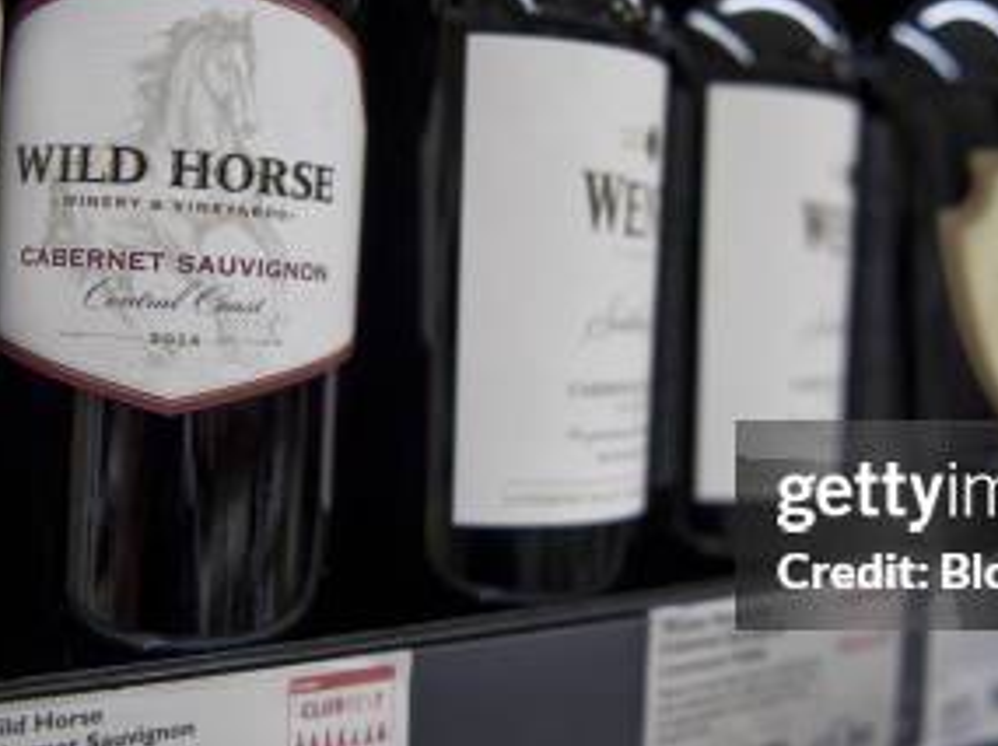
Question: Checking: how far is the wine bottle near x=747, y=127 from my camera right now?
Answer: 633 millimetres.

